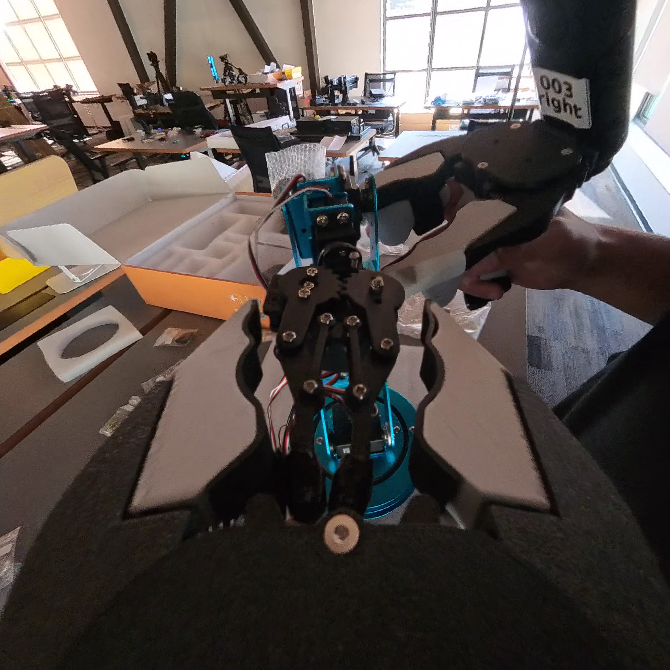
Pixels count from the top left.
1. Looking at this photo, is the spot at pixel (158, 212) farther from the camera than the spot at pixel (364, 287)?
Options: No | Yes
Yes
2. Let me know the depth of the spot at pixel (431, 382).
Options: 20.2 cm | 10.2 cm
10.2 cm
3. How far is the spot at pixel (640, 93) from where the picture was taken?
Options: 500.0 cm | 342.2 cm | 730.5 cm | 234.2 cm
342.2 cm
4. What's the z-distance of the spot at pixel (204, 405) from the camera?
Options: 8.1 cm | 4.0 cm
8.1 cm
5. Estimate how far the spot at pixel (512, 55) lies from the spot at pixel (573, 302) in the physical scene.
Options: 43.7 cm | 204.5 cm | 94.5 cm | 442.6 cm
442.6 cm
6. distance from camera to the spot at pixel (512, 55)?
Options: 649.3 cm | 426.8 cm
426.8 cm
